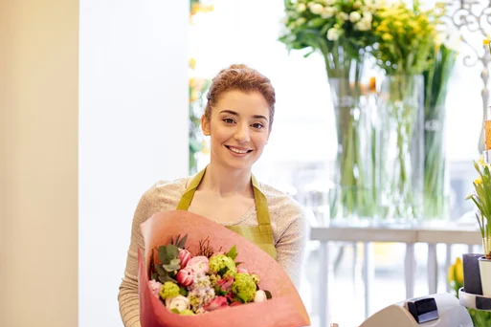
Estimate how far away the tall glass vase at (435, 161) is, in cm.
421.0
